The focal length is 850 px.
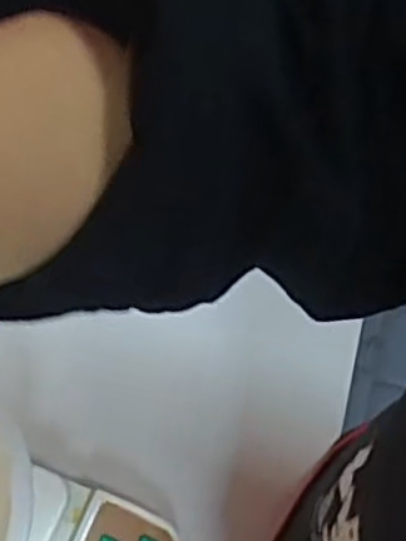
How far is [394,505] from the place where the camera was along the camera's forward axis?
0.297m

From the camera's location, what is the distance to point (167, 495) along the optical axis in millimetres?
520

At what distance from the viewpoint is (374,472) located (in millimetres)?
319

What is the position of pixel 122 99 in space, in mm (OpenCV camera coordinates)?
(-20, -42, 206)

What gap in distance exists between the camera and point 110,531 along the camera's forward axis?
477 millimetres

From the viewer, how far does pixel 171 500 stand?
20.42 inches

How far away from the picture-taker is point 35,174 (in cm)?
18.6

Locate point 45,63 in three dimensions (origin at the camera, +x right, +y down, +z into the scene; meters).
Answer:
(-0.038, -0.050, 0.198)

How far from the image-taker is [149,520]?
48.3 cm

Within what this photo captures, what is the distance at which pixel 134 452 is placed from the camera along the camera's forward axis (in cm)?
54.2

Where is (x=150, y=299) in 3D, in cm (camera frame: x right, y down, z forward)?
(-1.7, 0.9, 27.8)

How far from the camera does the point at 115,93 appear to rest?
206 millimetres

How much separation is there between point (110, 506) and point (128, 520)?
1.2cm

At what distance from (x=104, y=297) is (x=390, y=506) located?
0.394 ft
